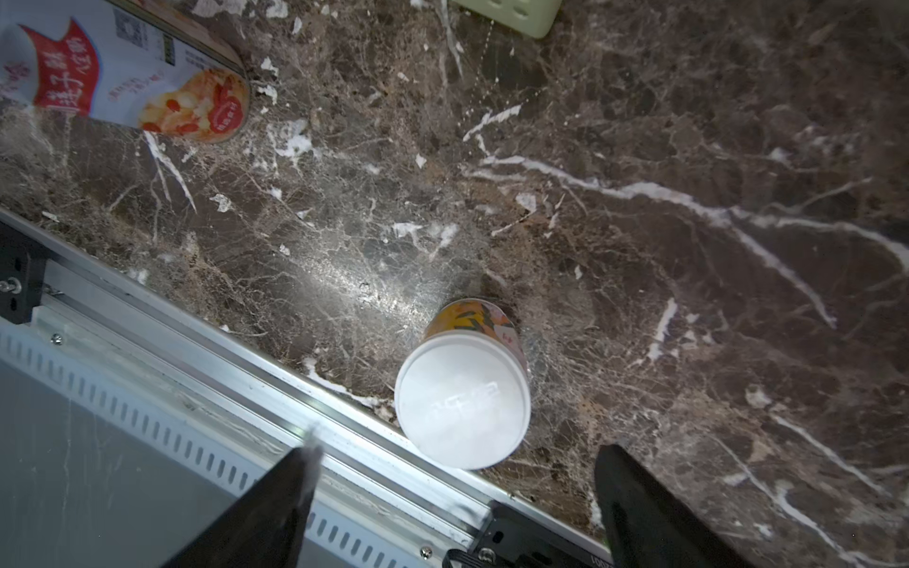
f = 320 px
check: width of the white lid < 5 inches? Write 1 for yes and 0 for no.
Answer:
1
